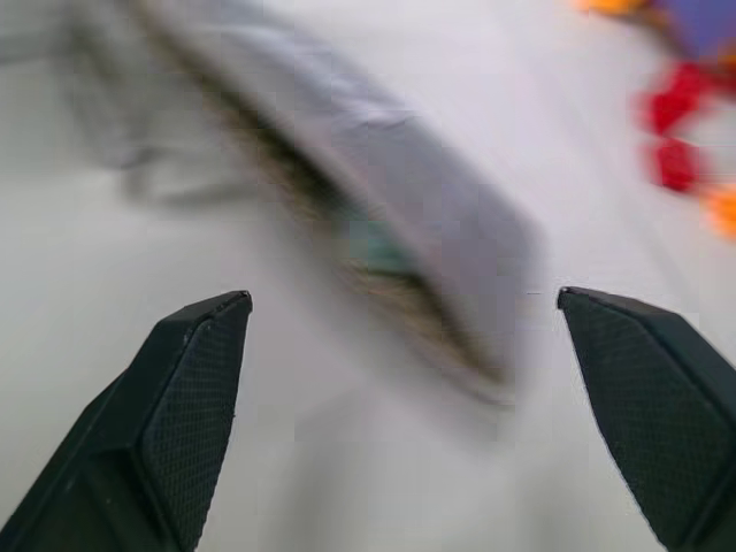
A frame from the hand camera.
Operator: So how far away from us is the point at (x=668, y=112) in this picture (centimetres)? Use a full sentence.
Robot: The point at (x=668, y=112) appears at a camera distance of 30.5 centimetres.
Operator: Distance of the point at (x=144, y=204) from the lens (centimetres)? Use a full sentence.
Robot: In this image, the depth of the point at (x=144, y=204) is roughly 17.1 centimetres.
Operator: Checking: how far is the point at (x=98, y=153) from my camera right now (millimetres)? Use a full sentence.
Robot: The point at (x=98, y=153) lies at roughly 174 millimetres from the camera.
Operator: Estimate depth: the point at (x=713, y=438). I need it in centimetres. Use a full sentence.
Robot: The point at (x=713, y=438) has a depth from the camera of 5.9 centimetres.
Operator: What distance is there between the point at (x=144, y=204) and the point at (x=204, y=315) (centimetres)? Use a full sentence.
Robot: The estimated distance from the point at (x=204, y=315) to the point at (x=144, y=204) is 11.3 centimetres.
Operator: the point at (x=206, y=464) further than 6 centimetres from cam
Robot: yes
